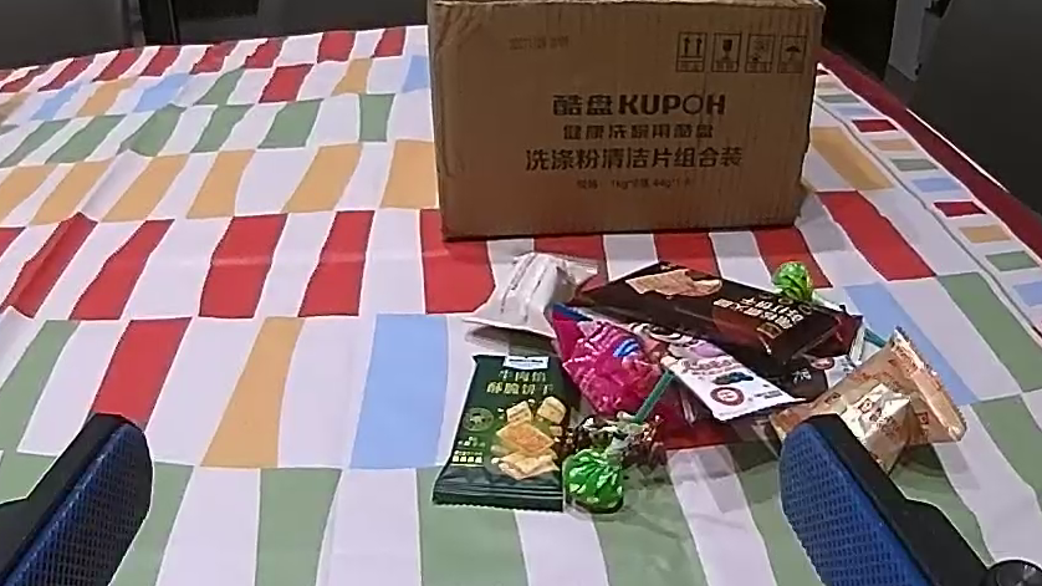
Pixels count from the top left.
Which of the green cracker pack or the cardboard box at (573,72) would a compact lightbox less easily hold for photographing? The cardboard box
If the cardboard box at (573,72) and the green cracker pack were moved into a crowded drawer, which would need the smaller clear patch, the green cracker pack or the cardboard box at (573,72)? The green cracker pack
